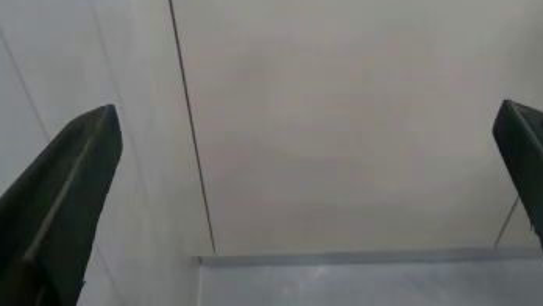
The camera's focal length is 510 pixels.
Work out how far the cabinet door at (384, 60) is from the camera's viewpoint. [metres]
0.51 m
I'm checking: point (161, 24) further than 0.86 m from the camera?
no
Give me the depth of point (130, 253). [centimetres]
45 cm
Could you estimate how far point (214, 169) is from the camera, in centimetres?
62 cm
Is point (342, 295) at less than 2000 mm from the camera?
yes
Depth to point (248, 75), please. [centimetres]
52 cm
